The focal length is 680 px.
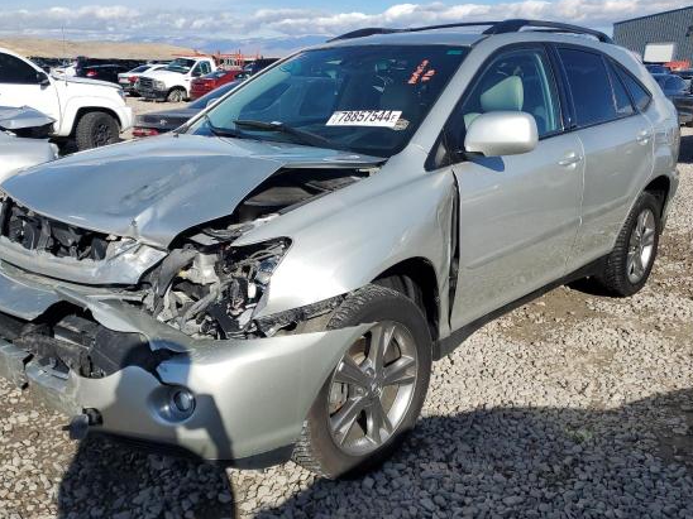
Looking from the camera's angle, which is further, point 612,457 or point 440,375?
point 440,375

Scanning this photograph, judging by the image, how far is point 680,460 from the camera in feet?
10.1

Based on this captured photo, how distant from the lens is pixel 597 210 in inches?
164

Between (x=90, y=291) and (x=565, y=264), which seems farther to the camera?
(x=565, y=264)

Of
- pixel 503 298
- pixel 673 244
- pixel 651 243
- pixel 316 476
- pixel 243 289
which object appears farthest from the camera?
pixel 673 244

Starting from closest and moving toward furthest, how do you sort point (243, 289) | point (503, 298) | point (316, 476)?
point (243, 289) → point (316, 476) → point (503, 298)

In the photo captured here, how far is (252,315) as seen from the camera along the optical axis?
92.9 inches

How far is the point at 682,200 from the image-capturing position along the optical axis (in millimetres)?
8638

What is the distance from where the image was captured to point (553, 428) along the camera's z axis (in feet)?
10.8

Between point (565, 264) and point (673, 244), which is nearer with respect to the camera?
point (565, 264)

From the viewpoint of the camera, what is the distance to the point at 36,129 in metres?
6.55

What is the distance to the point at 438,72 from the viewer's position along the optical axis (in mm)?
3370

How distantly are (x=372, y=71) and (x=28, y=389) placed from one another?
7.51 ft

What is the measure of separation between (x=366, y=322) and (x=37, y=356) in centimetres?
127

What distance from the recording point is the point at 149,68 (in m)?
27.8

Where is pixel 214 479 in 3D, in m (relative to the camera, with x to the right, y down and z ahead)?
(-0.56, 0.92, 2.85)

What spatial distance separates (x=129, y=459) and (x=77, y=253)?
97 centimetres

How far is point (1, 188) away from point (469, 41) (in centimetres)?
241

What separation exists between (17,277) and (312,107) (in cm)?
169

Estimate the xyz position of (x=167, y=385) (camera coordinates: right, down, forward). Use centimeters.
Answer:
(-59, 42, 225)

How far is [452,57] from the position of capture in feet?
11.3

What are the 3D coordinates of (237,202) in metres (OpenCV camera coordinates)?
(-0.41, -0.21, 2.53)

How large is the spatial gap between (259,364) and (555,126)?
2.39 meters
